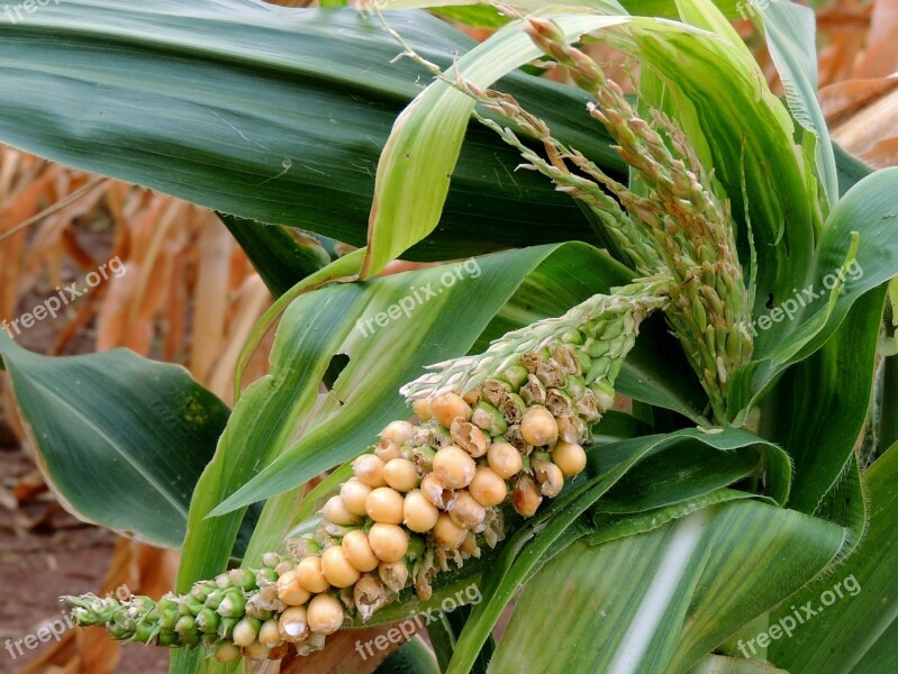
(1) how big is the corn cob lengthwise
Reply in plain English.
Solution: Approximately 12.8 cm.
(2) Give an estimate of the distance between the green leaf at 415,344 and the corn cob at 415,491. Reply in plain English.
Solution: Around 6.2 cm, point to point.
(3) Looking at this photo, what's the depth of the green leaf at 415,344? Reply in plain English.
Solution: The green leaf at 415,344 sits about 31.0 cm away.
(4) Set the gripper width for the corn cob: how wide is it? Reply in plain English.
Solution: Around 2.9 cm across.
